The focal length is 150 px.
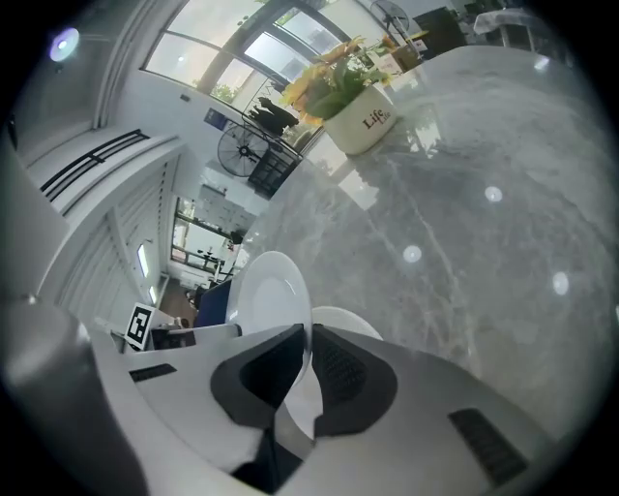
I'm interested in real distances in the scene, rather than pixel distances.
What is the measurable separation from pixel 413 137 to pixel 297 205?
0.262 meters

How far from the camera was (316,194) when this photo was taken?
285mm

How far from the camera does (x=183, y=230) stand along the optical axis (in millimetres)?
3697

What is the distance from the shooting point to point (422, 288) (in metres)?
0.101

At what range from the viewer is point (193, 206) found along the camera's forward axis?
3314 mm

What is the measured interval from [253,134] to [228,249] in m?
3.418

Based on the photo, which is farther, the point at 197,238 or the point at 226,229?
the point at 197,238

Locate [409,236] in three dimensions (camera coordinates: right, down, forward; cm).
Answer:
(9.5, -1.4, 12.3)

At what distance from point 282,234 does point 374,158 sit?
24.3 cm

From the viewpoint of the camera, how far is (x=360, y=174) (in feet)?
0.671

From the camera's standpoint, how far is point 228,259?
453.1 centimetres

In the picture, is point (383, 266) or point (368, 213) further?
point (368, 213)

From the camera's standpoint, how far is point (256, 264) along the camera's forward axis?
0.472ft

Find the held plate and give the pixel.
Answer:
(271, 291)

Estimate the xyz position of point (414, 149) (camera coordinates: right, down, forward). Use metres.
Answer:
(0.134, -0.132, 0.141)

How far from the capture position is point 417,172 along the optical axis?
13.2 cm

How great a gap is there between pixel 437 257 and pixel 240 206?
351.9cm

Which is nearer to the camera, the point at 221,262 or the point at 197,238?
the point at 197,238
